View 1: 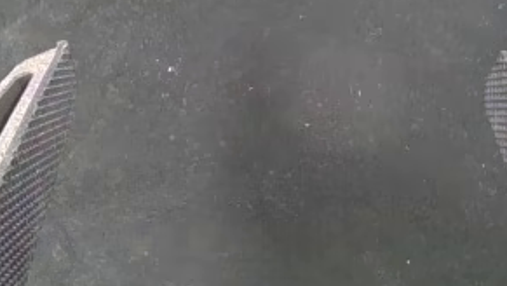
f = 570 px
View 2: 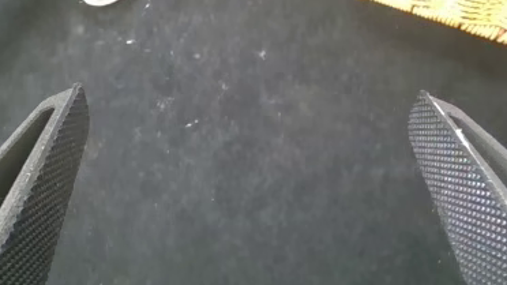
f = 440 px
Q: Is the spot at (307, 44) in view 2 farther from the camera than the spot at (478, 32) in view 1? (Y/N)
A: Y
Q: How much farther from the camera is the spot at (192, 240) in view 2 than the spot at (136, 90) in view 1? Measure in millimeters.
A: 82 mm
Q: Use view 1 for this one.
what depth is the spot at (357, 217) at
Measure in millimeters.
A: 206 mm
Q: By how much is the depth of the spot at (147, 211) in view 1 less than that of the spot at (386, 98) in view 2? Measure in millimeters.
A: 91 mm
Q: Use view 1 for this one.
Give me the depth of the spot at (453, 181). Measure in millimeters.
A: 210 mm
